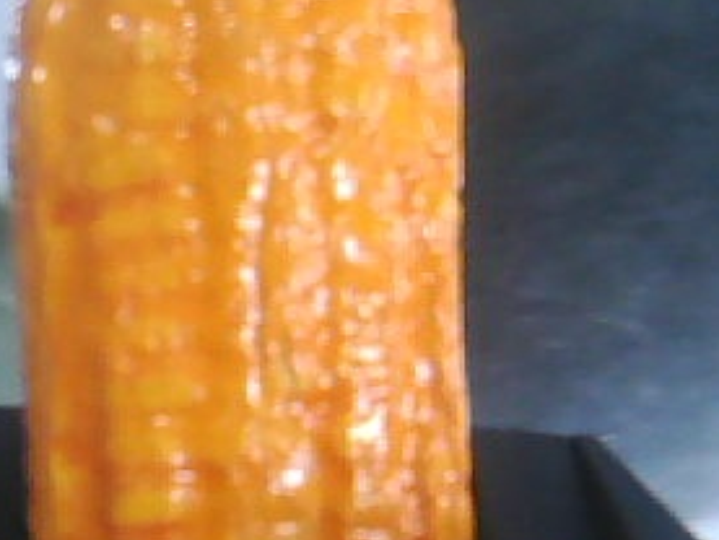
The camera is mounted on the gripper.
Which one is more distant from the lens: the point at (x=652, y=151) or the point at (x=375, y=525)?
the point at (x=652, y=151)

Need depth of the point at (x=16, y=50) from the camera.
9.1 cm

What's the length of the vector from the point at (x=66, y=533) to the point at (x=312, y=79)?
3.6 cm

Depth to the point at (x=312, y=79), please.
8.9 cm

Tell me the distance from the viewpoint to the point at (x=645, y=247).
20.2 cm

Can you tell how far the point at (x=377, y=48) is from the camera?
9.2 cm

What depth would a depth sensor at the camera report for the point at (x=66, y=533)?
8.7 cm

